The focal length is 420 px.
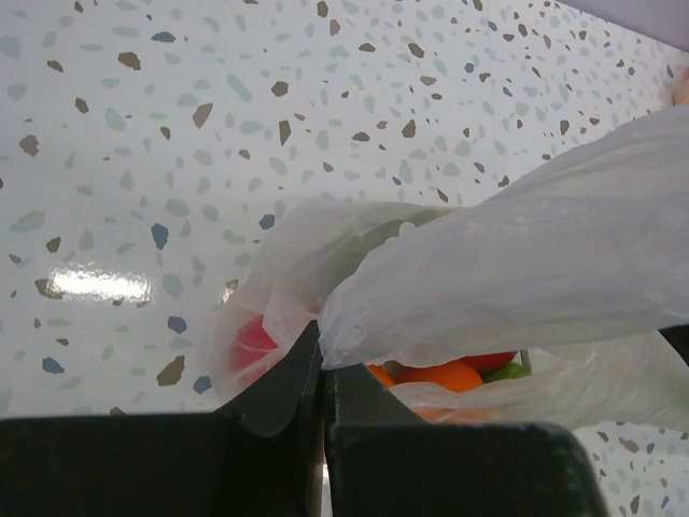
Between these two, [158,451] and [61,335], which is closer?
[158,451]

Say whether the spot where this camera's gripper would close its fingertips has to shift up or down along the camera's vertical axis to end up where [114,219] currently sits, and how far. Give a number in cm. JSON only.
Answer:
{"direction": "up", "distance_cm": 5.8}

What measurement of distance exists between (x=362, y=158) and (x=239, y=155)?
12.0cm

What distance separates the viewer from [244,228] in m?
0.365

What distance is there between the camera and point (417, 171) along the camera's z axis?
439mm

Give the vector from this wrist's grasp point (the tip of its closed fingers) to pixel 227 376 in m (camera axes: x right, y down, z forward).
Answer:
(-0.091, 0.067, 0.187)

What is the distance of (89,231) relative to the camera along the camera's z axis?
1.058 ft

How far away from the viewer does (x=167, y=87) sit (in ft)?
1.201

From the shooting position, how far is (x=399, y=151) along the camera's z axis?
1.435ft

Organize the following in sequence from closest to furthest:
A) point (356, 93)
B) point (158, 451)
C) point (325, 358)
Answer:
point (158, 451)
point (325, 358)
point (356, 93)

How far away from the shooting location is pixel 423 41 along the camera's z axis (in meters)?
0.479

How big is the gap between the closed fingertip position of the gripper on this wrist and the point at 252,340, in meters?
0.215

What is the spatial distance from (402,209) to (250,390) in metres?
0.349

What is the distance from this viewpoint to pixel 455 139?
0.466 meters

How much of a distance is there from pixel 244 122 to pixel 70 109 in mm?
138

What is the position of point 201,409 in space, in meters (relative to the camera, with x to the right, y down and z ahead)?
(-0.116, 0.115, 0.324)

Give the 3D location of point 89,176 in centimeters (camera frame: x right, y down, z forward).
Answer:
(-20.8, -6.8, 33.0)

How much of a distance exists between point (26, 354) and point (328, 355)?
0.290 metres

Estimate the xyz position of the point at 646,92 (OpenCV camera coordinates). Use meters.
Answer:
(0.432, -0.249, 0.608)

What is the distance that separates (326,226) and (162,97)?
18.2 cm

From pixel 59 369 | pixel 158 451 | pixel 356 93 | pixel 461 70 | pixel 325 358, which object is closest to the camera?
pixel 158 451

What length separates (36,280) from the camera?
304 millimetres

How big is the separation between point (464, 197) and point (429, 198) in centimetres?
4.5

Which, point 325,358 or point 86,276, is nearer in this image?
point 325,358

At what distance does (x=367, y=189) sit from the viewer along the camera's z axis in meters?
0.415

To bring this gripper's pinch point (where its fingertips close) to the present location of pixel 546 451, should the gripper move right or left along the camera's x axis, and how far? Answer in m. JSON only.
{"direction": "right", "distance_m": 0.023}

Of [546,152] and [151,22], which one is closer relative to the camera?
[151,22]
